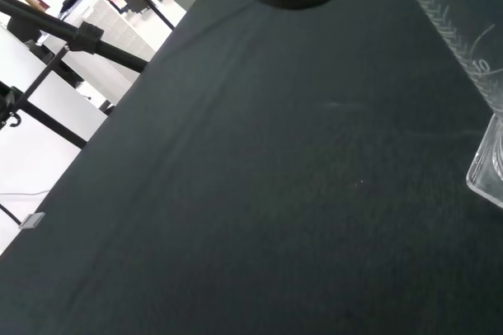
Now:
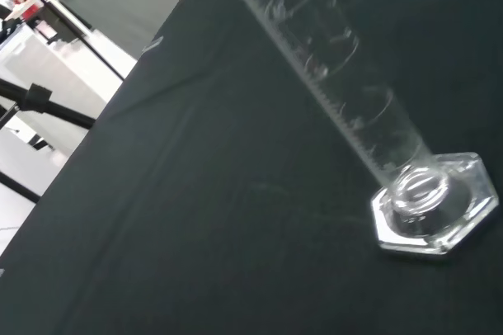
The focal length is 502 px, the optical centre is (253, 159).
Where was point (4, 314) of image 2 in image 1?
[38, 258]
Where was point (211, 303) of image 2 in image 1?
[259, 244]
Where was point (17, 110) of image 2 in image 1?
[67, 50]
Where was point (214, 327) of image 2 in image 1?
[262, 273]
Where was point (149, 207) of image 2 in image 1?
[194, 141]
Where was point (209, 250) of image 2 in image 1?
[259, 183]
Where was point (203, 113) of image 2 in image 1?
[261, 37]
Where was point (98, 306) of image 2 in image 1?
[130, 249]
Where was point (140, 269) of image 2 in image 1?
[179, 207]
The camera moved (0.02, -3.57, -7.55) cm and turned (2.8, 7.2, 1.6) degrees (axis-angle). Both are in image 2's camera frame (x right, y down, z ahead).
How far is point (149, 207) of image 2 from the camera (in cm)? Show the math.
Match in image 1: (194, 141)
Lens distortion: small
Without the rotation = (194, 141) rotated by (-2.8, -7.2, -1.6) degrees = (129, 168)
Shift in y = 168 − 207 = -39 px
Pixels from centre = 168 − 159 = 9 px
Depth = (focal length × move down − pixels from centre × move ahead) / shift = (502 × (-3.57) − 9 × (-7.55)) / (-39) = (-1792.14 − (-67.95)) / (-39) = -1724.19 / (-39) = 44.2 cm
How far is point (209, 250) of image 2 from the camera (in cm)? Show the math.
Match in image 1: (259, 183)
Lens distortion: small
Without the rotation = (259, 183) rotated by (-2.8, -7.2, -1.6) degrees = (197, 209)
Shift in y = 209 − 250 = -41 px
Pixels from centre = 209 − 159 = 50 px
Depth = (focal length × move down − pixels from centre × move ahead) / shift = (502 × (-3.57) − 50 × (-7.55)) / (-41) = (-1792.14 − (-377.5)) / (-41) = -1414.64 / (-41) = 34.5 cm
